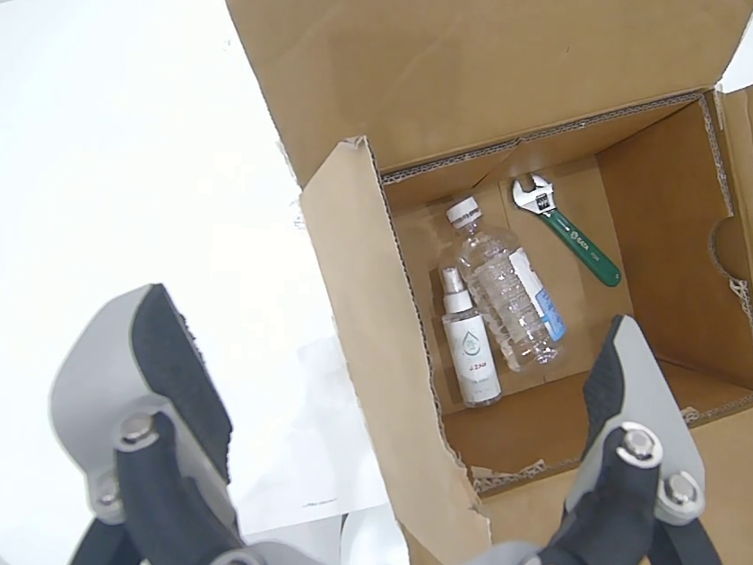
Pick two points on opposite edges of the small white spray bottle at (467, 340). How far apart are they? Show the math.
Actual size ≈ 14.1 cm
Opposite edges: (449, 265), (484, 405)
Size in pixels = √((484 − 449)² + (405 − 265)²) = 144 px
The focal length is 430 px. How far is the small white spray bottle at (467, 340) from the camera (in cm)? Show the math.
Depth = focal length × actual size / size in pixels = 430 × 14.1 / 144 = 42.1 cm
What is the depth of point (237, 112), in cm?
42.6
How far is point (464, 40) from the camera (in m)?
0.226
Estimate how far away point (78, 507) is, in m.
0.434
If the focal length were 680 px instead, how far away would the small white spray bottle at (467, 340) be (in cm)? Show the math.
Depth = focal length × actual size / size in pixels = 680 × 14.1 / 144 = 66.6 cm
